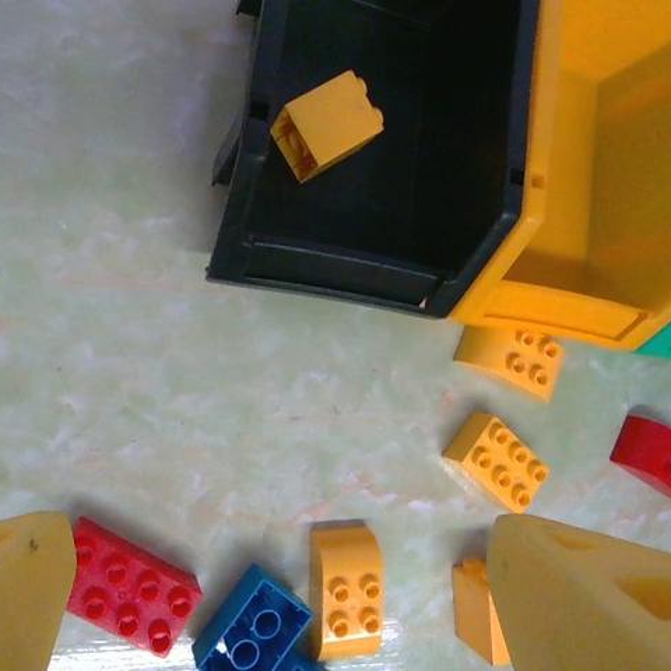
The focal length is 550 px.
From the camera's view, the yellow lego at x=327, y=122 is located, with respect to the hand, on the right.
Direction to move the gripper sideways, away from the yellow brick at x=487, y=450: left.
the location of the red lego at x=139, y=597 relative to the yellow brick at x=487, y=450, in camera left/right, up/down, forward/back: 17.0 cm left, 5.3 cm down and 5.1 cm back
